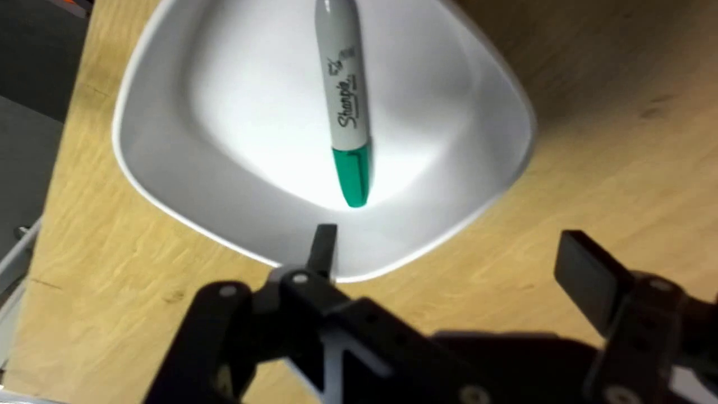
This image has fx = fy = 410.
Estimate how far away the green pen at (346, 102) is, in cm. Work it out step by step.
True size ≈ 2.3 cm
Endpoints: (327, 105), (366, 100)
Apparent size = √((366 − 327)² + (105 − 100)²) = 39 px
Distance from the camera = focal length × true size ÷ apparent size = 410 × 2.3 ÷ 39 = 24.2 cm
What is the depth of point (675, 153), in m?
0.270
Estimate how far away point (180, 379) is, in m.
0.080
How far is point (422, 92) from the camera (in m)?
0.236
